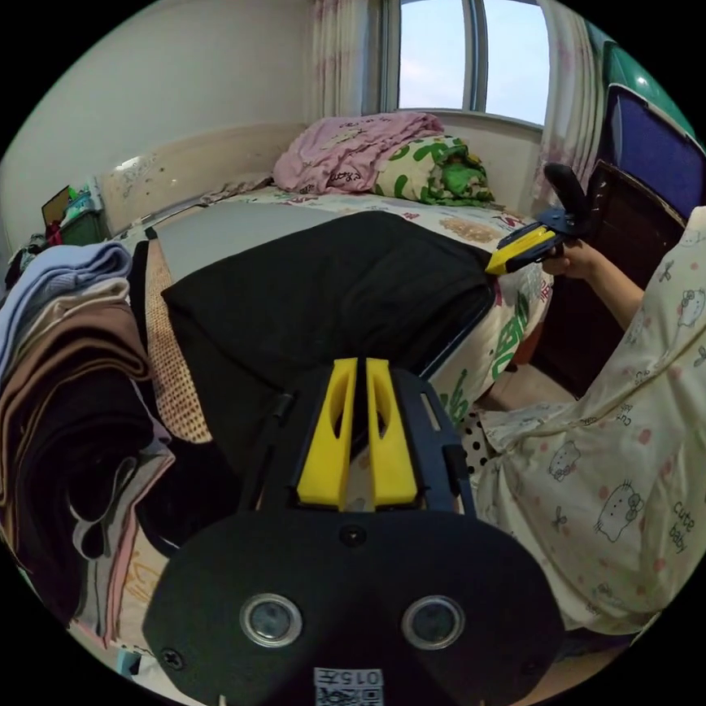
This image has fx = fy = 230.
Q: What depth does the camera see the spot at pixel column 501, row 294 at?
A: around 45.9 cm
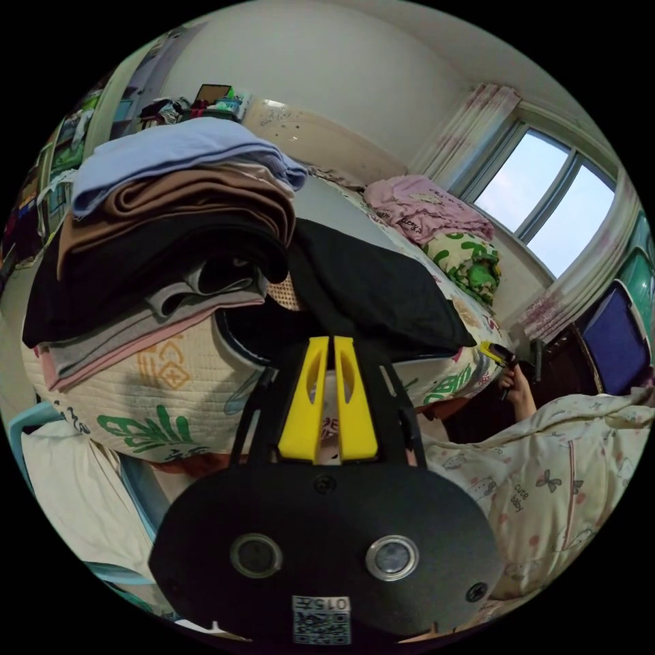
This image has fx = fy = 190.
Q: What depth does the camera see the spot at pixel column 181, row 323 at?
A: around 20.9 cm
